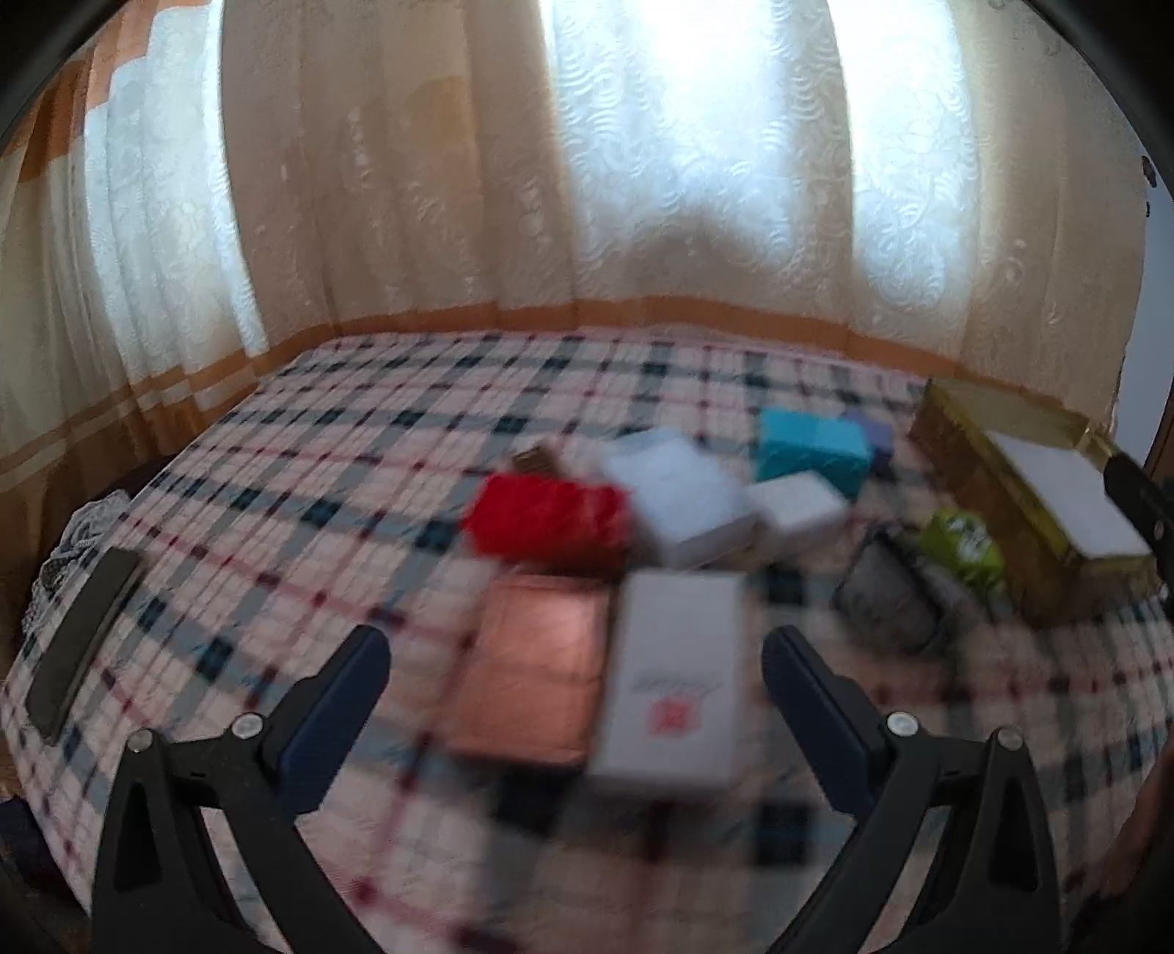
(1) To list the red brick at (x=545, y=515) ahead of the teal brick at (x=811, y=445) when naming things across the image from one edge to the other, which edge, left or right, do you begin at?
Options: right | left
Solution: left
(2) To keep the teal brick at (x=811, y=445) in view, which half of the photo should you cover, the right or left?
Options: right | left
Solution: left
